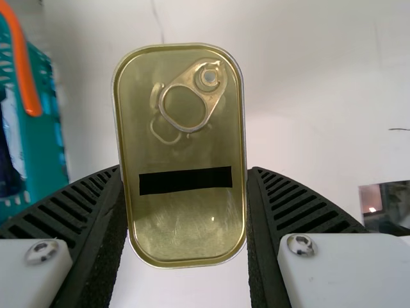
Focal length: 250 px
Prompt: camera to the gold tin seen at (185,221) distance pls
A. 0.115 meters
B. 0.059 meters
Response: A

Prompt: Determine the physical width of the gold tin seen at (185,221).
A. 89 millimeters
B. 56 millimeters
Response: B

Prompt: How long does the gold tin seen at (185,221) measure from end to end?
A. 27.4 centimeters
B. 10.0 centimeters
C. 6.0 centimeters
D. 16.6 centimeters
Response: B

